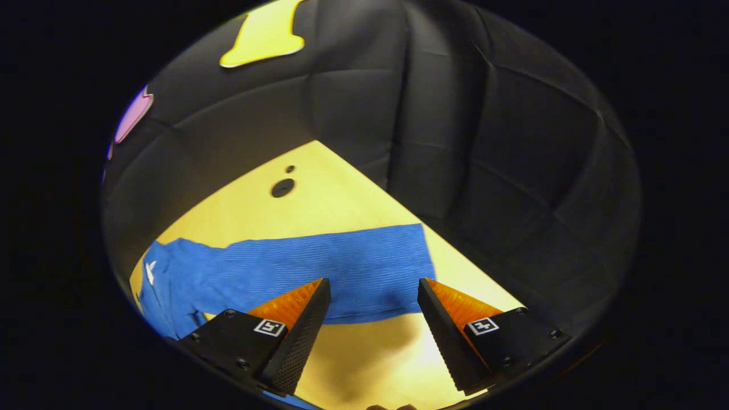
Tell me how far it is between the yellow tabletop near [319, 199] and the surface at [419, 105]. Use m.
0.444
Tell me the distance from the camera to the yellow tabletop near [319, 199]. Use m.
0.254
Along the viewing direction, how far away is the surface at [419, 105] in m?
0.441
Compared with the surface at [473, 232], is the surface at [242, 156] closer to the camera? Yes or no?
yes
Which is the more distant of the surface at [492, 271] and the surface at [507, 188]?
surface at [492, 271]
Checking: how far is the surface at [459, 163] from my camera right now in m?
0.545
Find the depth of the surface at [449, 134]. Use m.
0.475
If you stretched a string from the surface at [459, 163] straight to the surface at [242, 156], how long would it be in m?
0.642
